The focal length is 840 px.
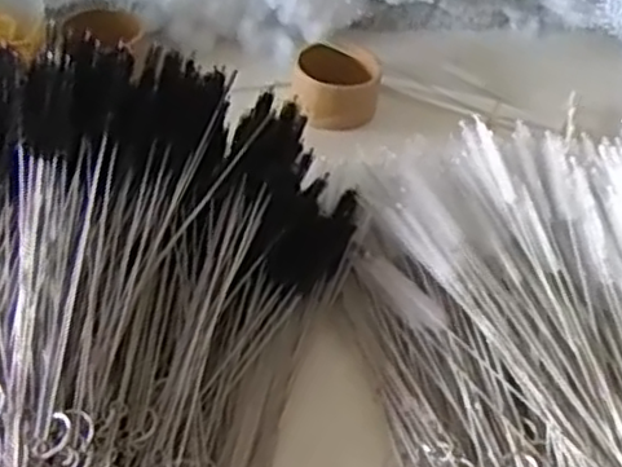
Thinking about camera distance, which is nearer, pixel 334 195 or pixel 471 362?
pixel 471 362

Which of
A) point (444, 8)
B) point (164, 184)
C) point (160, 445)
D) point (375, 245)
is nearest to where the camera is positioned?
point (160, 445)

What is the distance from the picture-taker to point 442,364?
0.564 m

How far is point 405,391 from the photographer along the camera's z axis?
0.553 metres

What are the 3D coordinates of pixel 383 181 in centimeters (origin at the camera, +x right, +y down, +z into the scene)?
(5.4, -3.9, 63.9)

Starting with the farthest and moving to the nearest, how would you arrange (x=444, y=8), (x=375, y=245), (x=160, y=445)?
(x=444, y=8) → (x=375, y=245) → (x=160, y=445)

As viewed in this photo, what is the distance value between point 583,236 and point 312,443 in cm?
23.2

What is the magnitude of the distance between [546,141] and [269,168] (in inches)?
8.40

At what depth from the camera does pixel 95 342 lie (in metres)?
0.487

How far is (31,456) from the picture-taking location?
17.03 inches

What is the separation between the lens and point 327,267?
0.600 m

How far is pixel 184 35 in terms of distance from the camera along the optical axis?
0.827 m

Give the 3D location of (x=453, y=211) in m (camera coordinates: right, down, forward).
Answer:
(0.100, -0.015, 0.603)

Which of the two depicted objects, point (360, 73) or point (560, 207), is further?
point (360, 73)

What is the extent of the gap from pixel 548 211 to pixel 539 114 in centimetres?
22.1

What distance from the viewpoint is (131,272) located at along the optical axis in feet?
1.706

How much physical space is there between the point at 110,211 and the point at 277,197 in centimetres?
11.7

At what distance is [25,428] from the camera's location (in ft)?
1.444

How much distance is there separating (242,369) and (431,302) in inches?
5.86

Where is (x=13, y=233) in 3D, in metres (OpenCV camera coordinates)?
(-0.184, 0.000, 0.511)

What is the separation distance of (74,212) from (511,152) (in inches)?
12.75

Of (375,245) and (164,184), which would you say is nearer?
(164,184)

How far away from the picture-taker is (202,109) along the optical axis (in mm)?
583
